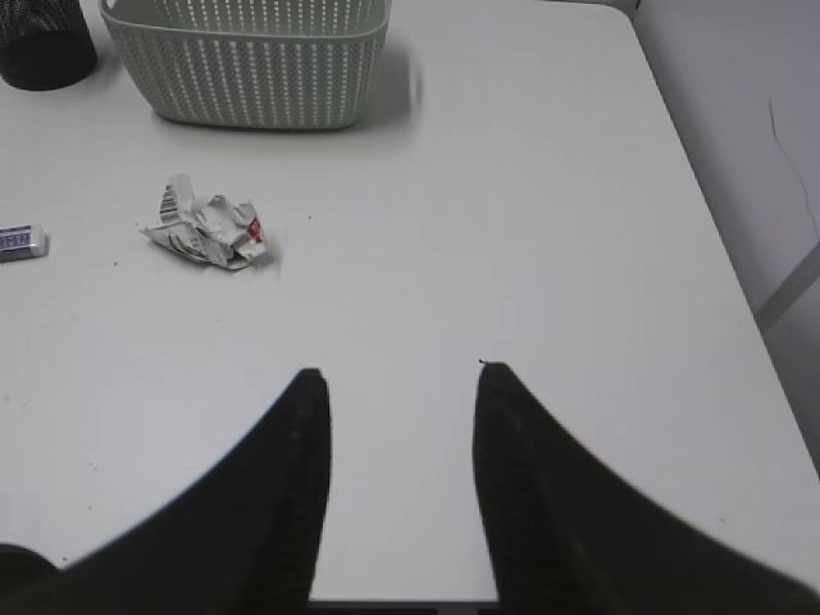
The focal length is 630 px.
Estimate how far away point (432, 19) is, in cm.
62.4
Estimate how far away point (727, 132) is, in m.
0.529
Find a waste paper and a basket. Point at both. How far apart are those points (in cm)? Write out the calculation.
Waste paper: pixel (206, 229), depth ≈ 41.1 cm
Basket: pixel (245, 77), depth ≈ 45.6 cm
Difference in the image plane ≈ 11.5 cm
Depth difference = 45.6 − 41.1 = 4.5 cm
Straight-line distance = √(difference in the image plane² + depth difference²) = √(11.5² + 4.5²) = 12.3 cm
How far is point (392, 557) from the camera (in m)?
0.316
